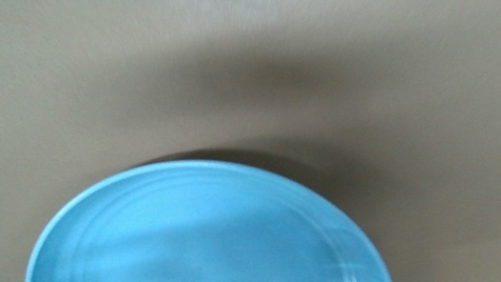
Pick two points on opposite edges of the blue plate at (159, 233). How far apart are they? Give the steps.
Physical size ≈ 17.3 cm
Edges: (28, 267), (379, 255)
Size in the image = sqrt((379 - 28)^2 + (267 - 255)^2) = 351 px
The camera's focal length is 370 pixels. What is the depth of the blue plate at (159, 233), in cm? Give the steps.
Distance = focal length * physical size / size in the image = 370 * 17.3 / 351 = 18.2 cm
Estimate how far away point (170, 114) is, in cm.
17.8
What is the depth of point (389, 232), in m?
0.20
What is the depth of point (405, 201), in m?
0.19
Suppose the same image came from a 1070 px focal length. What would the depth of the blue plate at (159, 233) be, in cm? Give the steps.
Distance = focal length * physical size / size in the image = 1070 * 17.3 / 351 = 52.7 cm
